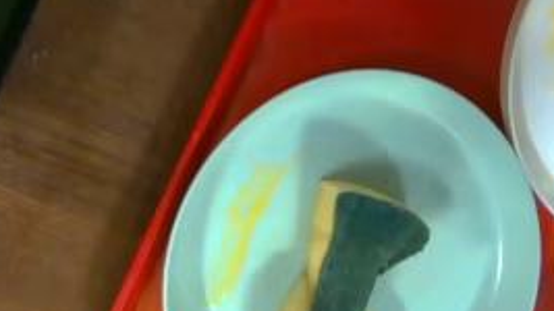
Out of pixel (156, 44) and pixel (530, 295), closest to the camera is pixel (156, 44).
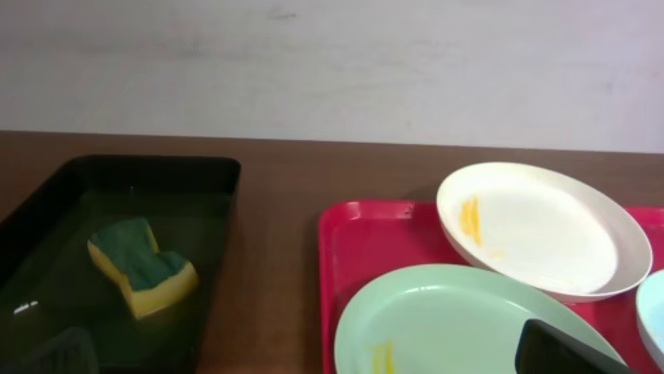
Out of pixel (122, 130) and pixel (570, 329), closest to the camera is pixel (570, 329).
